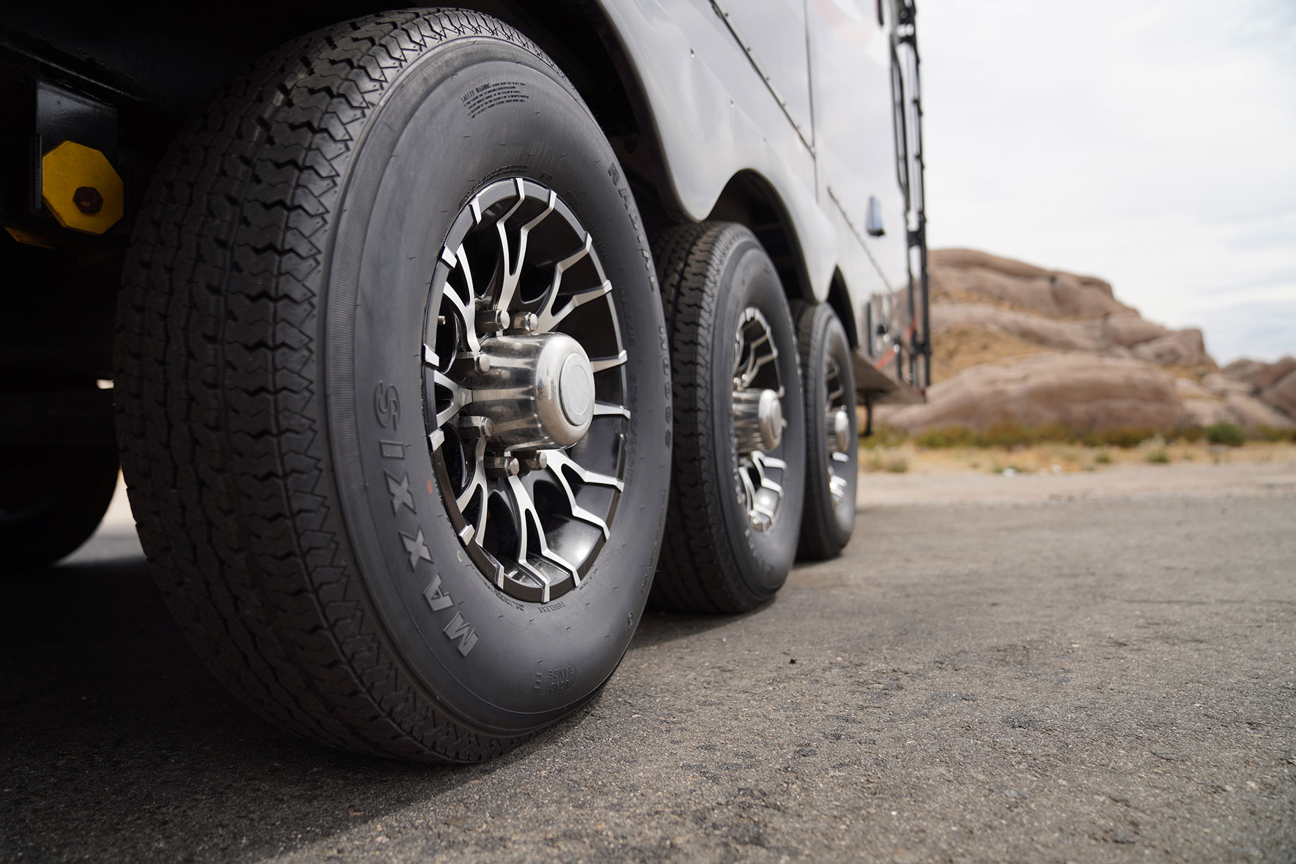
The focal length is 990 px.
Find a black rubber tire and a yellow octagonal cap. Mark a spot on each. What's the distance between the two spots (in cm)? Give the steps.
Black rubber tire: pixel (304, 374), depth: about 87.5 cm
Yellow octagonal cap: pixel (81, 188), depth: about 97.8 cm
Gap across the image: about 32.1 cm
Depth gap = 97.8 - 87.5 = 10.3 cm
Distance = sqrt(gap across the image^2 + depth gap^2) = sqrt(32.1^2 + 10.3^2) = 33.7 cm
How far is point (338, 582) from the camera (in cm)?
88.2
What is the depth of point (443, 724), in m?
0.981
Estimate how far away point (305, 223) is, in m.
0.900
